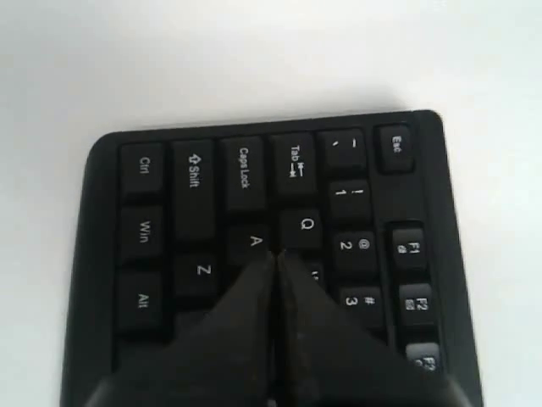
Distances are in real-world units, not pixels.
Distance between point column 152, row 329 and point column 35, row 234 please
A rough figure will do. about 64 millimeters
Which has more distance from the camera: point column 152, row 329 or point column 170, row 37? point column 170, row 37
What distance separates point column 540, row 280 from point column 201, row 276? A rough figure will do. about 130 millimeters
